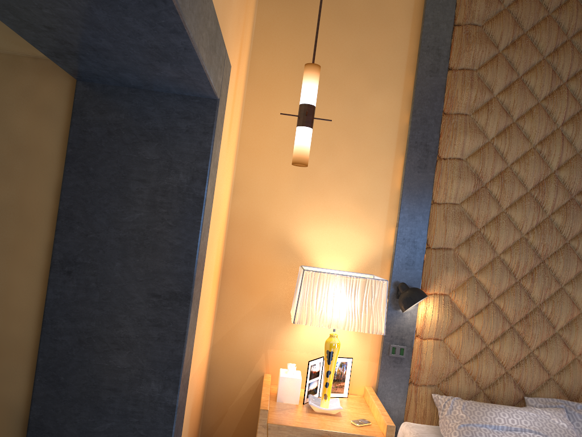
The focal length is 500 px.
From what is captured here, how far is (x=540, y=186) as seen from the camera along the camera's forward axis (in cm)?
326

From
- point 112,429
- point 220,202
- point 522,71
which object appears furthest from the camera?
point 522,71

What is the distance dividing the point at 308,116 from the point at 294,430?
1621 mm

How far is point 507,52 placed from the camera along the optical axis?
328 centimetres

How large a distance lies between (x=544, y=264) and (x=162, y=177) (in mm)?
2518

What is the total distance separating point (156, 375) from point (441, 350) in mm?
1924

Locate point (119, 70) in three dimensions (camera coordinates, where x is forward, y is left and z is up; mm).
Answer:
(1841, 626, 578)

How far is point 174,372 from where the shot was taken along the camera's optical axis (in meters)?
2.04

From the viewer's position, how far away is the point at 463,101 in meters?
3.25

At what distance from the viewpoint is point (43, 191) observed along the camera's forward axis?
208 cm

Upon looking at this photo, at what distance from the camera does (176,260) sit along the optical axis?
6.72 feet

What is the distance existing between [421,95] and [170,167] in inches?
75.7

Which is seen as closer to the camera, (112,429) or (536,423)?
(112,429)

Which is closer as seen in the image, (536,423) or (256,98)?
(536,423)

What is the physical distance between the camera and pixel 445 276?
321cm

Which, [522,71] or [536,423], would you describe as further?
[522,71]

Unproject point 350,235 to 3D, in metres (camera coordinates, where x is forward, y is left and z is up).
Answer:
(3.31, -0.39, -0.04)

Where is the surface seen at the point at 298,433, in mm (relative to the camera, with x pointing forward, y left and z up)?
(2591, -37, -1049)

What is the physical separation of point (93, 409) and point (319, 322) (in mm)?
1192

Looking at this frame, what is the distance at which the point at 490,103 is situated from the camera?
10.7ft

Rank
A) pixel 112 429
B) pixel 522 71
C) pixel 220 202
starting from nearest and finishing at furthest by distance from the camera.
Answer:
pixel 112 429 → pixel 220 202 → pixel 522 71

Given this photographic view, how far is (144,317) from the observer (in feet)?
6.69

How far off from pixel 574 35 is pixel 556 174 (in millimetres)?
921
